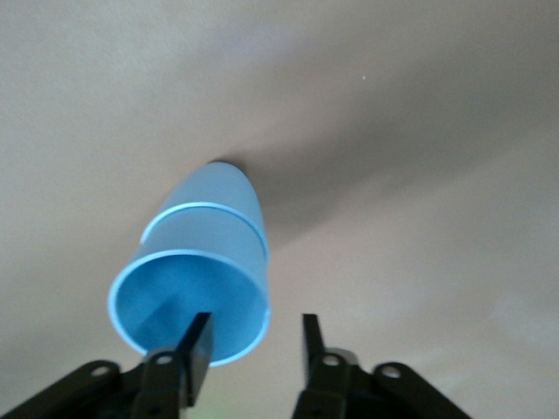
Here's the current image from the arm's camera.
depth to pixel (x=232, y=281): 21.1 cm
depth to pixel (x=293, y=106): 27.2 cm
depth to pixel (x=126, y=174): 29.2 cm
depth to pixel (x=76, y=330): 37.7 cm
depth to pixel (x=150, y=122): 27.3 cm
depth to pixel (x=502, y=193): 32.1 cm
